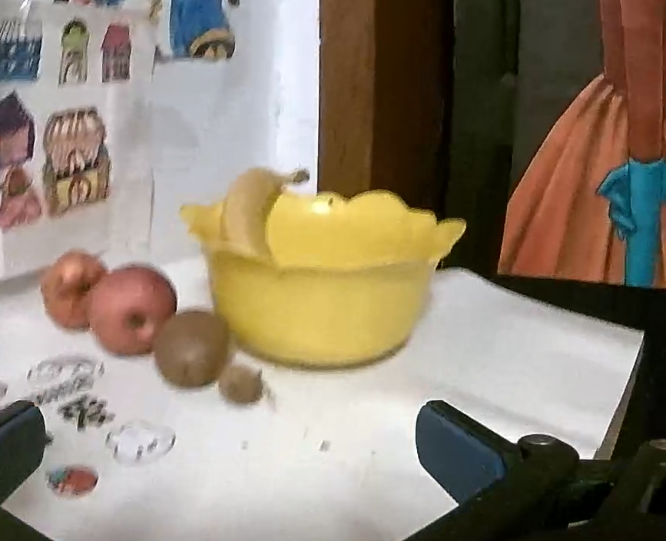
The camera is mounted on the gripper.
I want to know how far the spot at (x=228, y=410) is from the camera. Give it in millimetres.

Approx. 371 mm

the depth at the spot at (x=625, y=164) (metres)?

Approx. 0.871 m

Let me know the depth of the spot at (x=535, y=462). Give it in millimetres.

Approx. 86 mm

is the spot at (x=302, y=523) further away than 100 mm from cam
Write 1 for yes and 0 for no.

1

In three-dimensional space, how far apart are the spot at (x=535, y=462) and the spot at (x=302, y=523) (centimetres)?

Approx. 22.0 cm

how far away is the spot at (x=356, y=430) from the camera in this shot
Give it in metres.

Approx. 0.361 m

